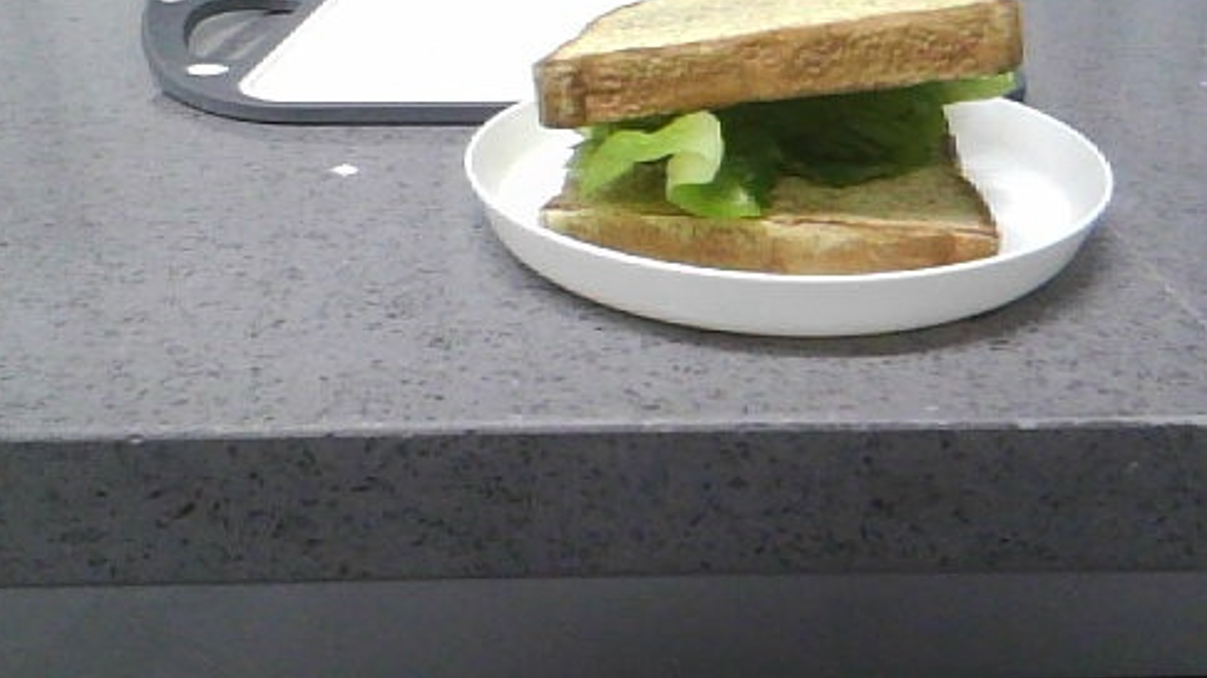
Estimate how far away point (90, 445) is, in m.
0.260
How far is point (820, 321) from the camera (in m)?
0.282
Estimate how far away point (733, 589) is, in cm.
30.3
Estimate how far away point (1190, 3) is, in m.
0.899
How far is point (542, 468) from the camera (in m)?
0.265
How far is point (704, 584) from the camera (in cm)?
30.3
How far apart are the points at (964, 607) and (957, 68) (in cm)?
13.4
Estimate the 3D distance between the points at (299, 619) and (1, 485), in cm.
7.7
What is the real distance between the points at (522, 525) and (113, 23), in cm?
74.2
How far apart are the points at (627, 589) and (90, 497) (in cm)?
12.5
